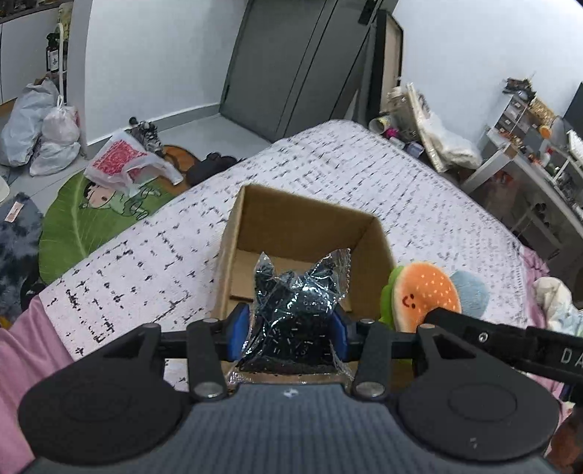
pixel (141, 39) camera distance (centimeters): 82
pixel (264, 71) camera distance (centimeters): 135
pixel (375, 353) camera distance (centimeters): 8
